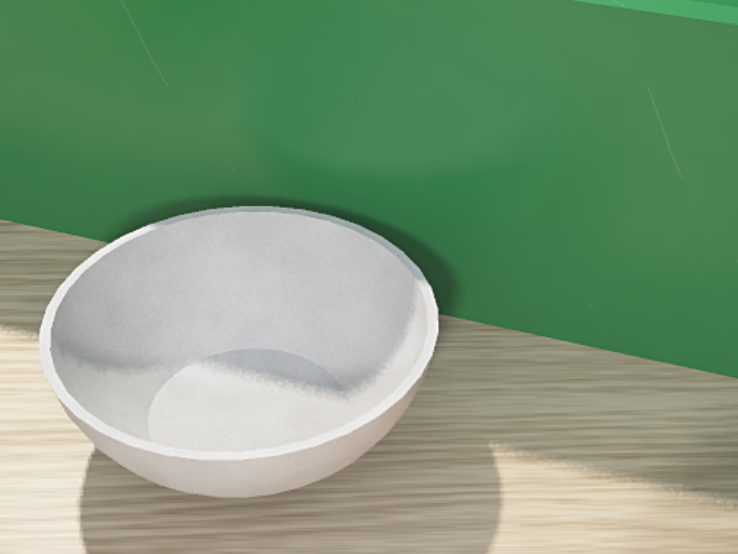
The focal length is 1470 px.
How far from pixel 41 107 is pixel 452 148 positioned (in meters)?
0.145

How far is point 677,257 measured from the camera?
0.442 m

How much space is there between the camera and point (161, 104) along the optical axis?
476 mm

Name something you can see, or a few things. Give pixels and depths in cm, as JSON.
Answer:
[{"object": "bowl", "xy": [240, 348], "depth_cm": 46.8}]

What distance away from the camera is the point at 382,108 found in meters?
0.447

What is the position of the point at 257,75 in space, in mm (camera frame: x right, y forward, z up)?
(-34, 456, 62)

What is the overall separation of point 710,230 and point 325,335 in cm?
12.2

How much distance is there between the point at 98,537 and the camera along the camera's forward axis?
1.350ft

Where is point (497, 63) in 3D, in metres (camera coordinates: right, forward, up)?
(0.037, 0.424, 0.061)

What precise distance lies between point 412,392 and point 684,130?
106mm

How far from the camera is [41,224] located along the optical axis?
52.8 centimetres

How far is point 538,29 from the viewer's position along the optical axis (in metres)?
0.413

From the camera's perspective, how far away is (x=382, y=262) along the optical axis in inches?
17.74

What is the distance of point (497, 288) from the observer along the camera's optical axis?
47.3 centimetres
